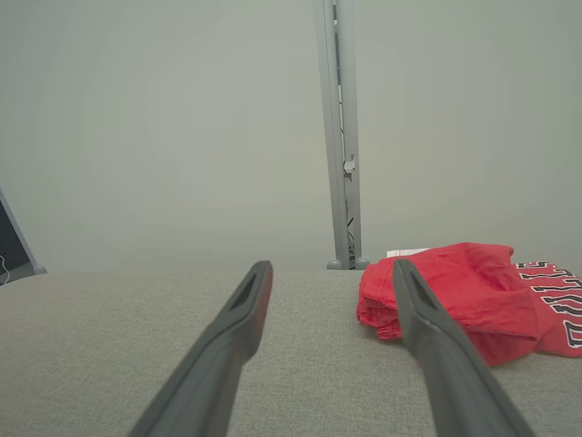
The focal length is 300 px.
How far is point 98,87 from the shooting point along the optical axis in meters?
0.78

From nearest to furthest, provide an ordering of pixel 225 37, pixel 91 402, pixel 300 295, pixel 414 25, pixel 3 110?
pixel 91 402 → pixel 300 295 → pixel 414 25 → pixel 225 37 → pixel 3 110

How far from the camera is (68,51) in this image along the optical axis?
76.4 cm

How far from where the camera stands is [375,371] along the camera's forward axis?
24.8 centimetres

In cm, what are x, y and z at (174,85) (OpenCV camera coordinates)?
(-26.0, -29.8, 73.1)

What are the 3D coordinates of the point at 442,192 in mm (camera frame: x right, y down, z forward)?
(342, -61, 648)

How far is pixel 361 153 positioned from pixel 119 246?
72.9cm

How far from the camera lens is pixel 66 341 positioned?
0.36 metres

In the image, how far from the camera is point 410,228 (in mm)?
693

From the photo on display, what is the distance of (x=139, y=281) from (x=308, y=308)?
306 millimetres

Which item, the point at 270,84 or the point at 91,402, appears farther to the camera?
the point at 270,84

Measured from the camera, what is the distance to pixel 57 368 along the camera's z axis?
1.041 ft

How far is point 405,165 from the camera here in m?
0.66

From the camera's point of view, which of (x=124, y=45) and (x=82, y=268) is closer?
(x=124, y=45)

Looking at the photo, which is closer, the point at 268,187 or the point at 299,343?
the point at 299,343

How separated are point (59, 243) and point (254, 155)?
0.69 m

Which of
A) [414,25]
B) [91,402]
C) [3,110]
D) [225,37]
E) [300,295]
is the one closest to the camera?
[91,402]

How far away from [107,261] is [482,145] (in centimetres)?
104.6

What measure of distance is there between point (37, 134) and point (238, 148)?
1.816 ft

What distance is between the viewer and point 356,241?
2.430 ft

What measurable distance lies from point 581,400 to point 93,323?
0.51 m

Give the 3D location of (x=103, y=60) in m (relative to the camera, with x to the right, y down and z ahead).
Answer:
(-0.425, -0.359, 0.753)

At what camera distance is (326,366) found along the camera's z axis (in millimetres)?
263
